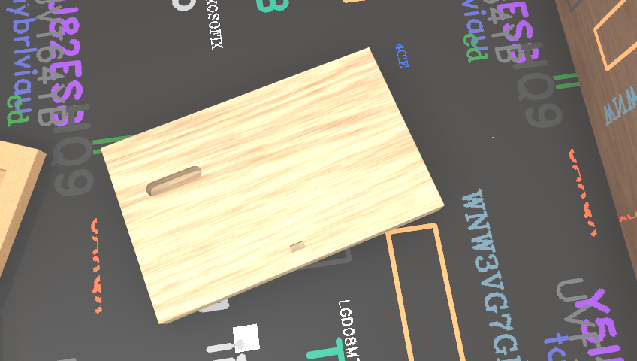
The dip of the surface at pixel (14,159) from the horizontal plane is 0°.
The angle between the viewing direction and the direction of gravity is 14°.
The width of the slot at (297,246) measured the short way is 5 mm.
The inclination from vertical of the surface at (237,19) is 90°.
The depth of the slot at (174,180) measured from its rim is 11 mm.
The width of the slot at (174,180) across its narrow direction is 10 mm.
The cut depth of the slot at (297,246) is 5 mm.
